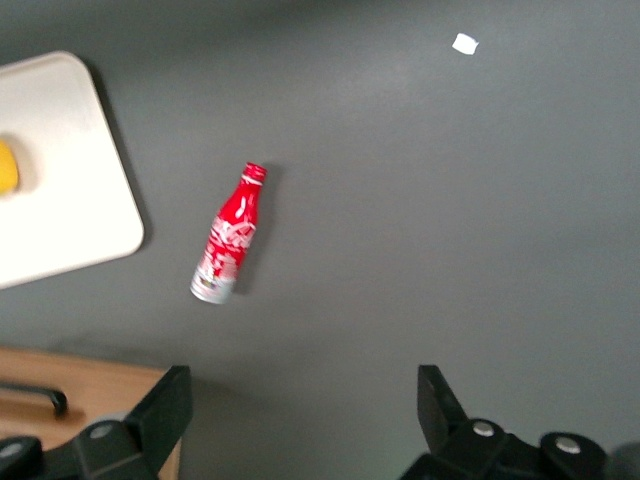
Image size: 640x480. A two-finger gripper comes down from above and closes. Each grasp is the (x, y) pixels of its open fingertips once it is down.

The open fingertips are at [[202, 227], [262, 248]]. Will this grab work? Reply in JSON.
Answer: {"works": true}

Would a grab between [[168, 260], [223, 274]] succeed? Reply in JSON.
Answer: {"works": false, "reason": "finger_hits_object"}

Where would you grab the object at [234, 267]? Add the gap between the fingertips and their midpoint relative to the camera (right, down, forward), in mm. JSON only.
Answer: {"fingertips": [[208, 222], [259, 242]], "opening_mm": 72, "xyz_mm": [-119, -10, 507]}

